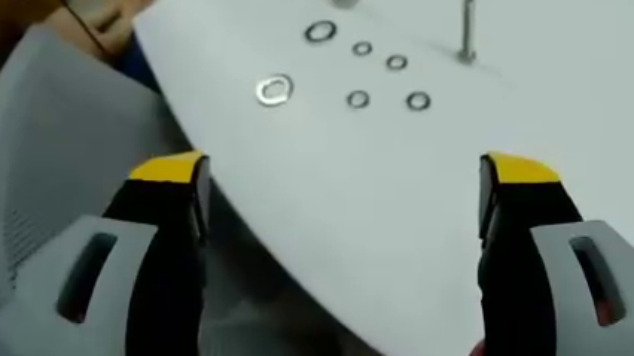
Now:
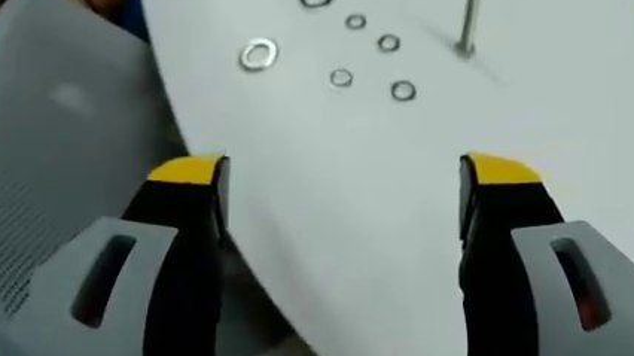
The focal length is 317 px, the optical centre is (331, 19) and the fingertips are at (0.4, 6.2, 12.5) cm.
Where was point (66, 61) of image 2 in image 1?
[83, 107]
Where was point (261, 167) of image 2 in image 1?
[292, 191]
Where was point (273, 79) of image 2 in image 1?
[291, 110]
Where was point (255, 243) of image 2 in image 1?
[296, 255]
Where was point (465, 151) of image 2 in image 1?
[484, 151]
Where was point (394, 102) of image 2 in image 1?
[410, 113]
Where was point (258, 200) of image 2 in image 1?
[292, 220]
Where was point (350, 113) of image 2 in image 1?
[369, 131]
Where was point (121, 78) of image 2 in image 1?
[137, 126]
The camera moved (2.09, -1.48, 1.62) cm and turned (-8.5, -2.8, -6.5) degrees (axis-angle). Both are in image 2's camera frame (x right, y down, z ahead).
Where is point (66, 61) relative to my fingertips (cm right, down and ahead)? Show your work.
Same point in image 1: (83, 107)
Lens distortion: too large to triangulate
Estimated depth ≈ 19.8 cm
Right of the camera ≈ -22.6 cm
Down from the camera ≈ 3.6 cm
Offset = (right, down, depth) - fingertips = (-22.6, 3.6, 19.8) - (0.4, 6.2, 12.5) = (-23.0, -2.6, 7.3) cm
If I closed now, would that point be between the fingertips? no
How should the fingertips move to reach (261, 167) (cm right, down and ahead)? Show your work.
Same point in image 1: (292, 191)
Lens distortion: too large to triangulate
Estimated depth ≈ 19.5 cm
Right of the camera ≈ -4.8 cm
Down from the camera ≈ 10.1 cm
Offset = (right, down, depth) - fingertips = (-4.8, 10.1, 19.5) - (0.4, 6.2, 12.5) = (-5.2, 3.9, 7.0) cm
If I closed now, would that point be between the fingertips? no
